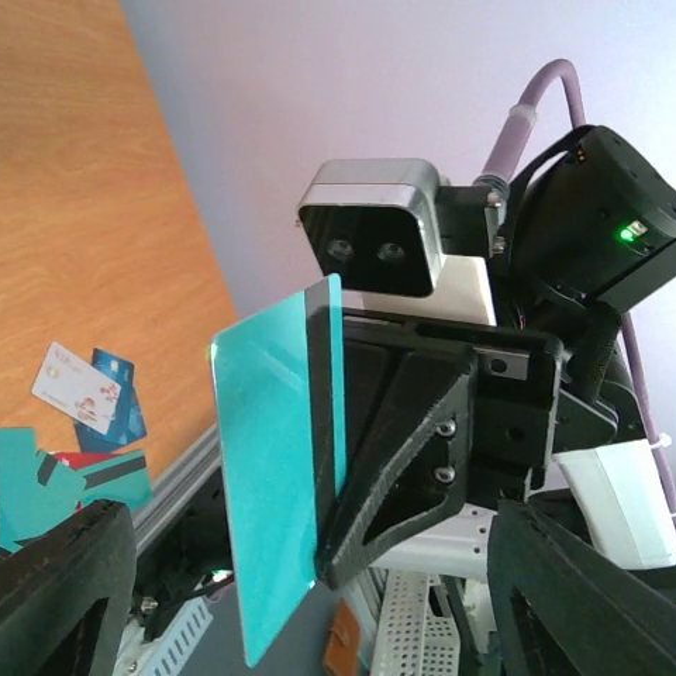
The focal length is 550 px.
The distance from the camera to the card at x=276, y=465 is 5.0 inches.
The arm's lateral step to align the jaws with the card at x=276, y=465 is 0.3 inches left.
